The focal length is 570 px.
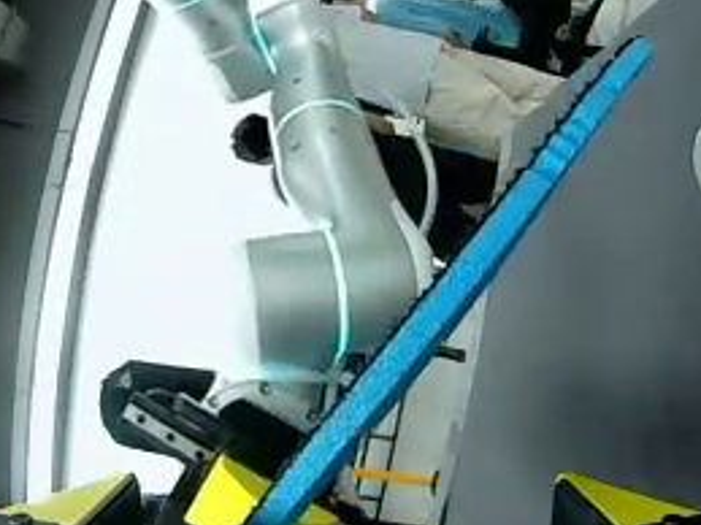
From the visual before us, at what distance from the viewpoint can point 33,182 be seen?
2811mm

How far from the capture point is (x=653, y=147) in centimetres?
44.2

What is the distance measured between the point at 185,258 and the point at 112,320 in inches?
23.51

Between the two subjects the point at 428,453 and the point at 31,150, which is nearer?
the point at 31,150

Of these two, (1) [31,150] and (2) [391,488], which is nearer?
(1) [31,150]

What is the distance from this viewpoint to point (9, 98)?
2.794m

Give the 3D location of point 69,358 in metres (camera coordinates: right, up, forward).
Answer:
(-1.724, -0.586, 3.172)

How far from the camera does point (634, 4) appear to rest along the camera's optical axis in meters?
2.058

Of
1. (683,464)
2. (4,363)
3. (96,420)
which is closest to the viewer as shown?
(683,464)

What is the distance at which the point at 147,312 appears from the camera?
3204 mm

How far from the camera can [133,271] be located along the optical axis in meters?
3.204

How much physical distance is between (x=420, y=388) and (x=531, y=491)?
276.1cm

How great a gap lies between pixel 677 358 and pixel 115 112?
341.5 cm

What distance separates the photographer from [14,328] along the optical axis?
2804mm

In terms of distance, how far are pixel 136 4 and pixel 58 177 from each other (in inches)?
44.59

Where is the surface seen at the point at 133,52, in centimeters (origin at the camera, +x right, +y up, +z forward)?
(-133.9, 130.2, 319.8)

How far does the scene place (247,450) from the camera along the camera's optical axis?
0.235 meters

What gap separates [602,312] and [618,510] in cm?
45.3

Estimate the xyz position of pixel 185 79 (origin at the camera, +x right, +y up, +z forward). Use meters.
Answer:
(-0.992, 1.101, 3.222)

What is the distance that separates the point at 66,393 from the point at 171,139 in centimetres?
169.6

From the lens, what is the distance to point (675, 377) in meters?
0.355

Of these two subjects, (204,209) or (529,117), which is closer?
(529,117)

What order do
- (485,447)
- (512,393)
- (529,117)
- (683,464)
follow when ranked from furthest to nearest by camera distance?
(529,117) → (485,447) → (512,393) → (683,464)
